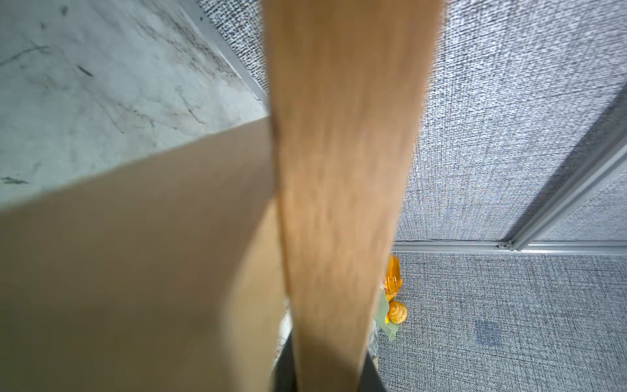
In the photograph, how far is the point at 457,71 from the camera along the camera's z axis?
0.29m

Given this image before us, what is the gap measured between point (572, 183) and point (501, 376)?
609mm

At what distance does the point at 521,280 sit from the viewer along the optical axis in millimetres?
745

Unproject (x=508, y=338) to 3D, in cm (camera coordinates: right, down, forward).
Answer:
(60.5, 41.7, 70.3)

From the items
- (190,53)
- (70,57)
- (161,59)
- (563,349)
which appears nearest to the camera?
(70,57)

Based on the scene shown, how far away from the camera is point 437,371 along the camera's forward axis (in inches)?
29.29

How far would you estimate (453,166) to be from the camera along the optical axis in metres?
0.47

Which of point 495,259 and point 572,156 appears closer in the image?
point 572,156

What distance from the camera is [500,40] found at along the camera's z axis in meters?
0.25

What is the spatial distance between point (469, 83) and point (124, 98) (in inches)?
15.15

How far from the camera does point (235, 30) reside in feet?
0.83

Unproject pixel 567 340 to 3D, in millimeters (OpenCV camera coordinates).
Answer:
(737, 393, 650)

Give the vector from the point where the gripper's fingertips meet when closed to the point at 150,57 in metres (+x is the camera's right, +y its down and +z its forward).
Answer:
(-0.133, -0.155, 0.076)

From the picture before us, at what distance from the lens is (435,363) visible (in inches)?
29.71

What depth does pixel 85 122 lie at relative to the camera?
136 mm

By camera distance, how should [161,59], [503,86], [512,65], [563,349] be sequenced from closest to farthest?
1. [161,59]
2. [512,65]
3. [503,86]
4. [563,349]

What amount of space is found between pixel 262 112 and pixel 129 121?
159mm

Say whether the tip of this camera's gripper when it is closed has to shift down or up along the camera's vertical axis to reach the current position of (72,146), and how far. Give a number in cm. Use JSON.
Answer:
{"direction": "up", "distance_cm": 8.0}

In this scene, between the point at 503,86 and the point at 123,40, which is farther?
the point at 503,86

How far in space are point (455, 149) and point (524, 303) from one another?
2.139ft

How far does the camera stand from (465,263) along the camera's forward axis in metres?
0.83

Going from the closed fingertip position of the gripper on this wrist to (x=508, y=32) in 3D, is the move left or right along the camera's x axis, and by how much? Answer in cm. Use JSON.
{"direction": "right", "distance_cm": 21.1}

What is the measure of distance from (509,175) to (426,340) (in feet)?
2.01

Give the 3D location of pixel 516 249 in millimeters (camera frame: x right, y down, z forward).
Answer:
(664, 158, 741)

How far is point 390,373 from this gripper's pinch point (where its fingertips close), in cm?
92.0

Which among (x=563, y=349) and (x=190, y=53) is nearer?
(x=190, y=53)

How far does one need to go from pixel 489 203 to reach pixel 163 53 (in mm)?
706
